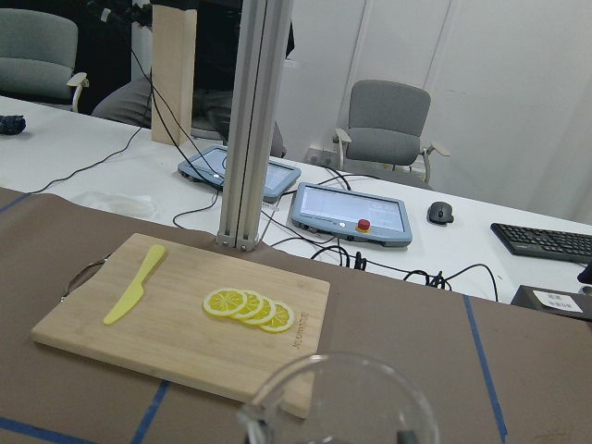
Input: how much further is the point at (289, 215) than the point at (247, 109) from the cam
(Unit: mm)
Output: 471 millimeters farther.
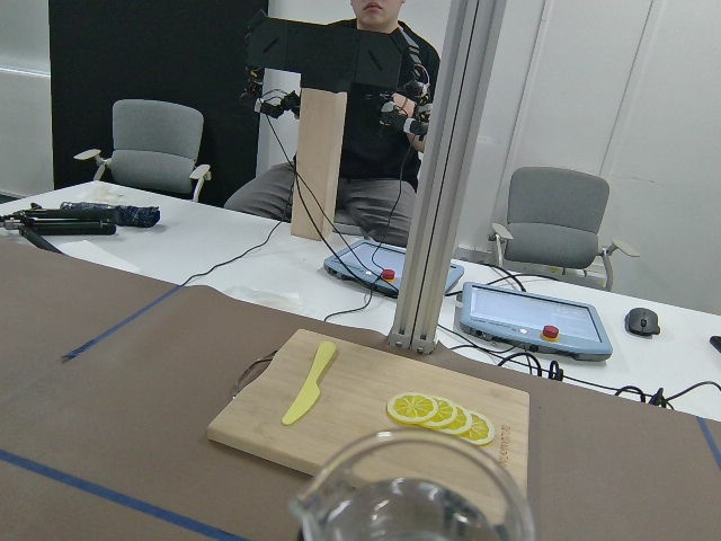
Input: how much further is the point at (665, 116) than the point at (106, 436) from the cam
(Unit: mm)
Output: 1720 millimeters farther.
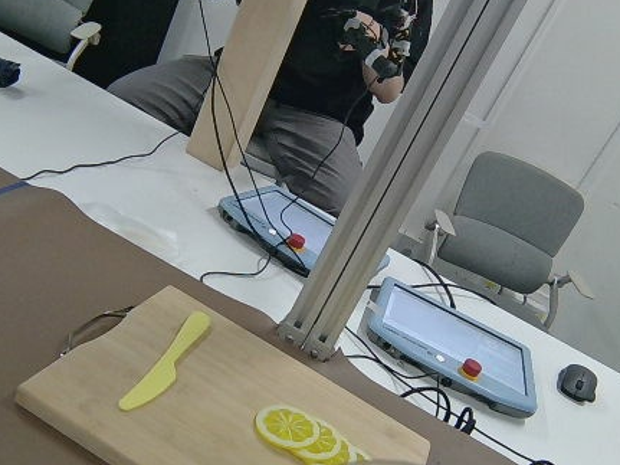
Input: how much further is the point at (213, 169) than the point at (494, 458) from the cam
(Unit: mm)
Output: 673 millimeters farther.
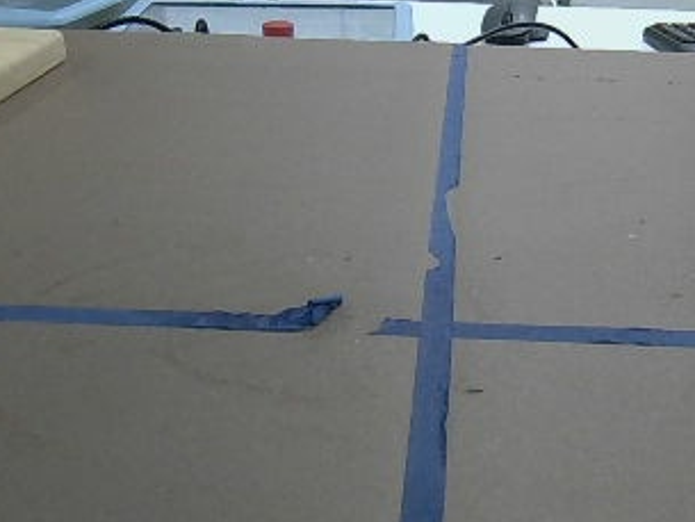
Input: how much further is the point at (69, 21) than the point at (557, 103) from the cam
(Unit: mm)
Output: 526 millimeters farther.
